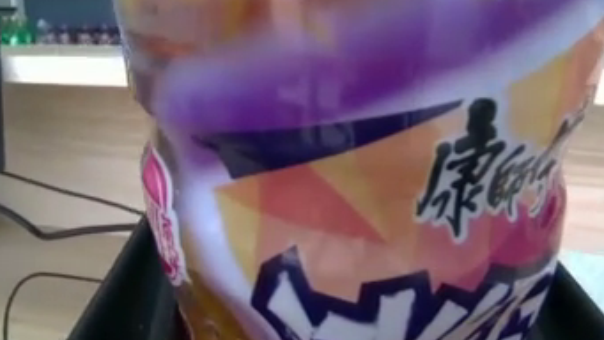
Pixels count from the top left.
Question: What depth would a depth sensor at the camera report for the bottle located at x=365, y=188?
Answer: Close to 6.2 cm.

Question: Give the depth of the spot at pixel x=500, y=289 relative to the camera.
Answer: Around 7.1 cm.

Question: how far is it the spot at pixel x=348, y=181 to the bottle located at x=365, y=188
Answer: I get 0.2 cm.

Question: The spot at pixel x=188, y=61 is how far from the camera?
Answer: Looks like 6.1 cm.

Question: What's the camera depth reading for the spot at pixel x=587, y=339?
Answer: Close to 8.4 cm.

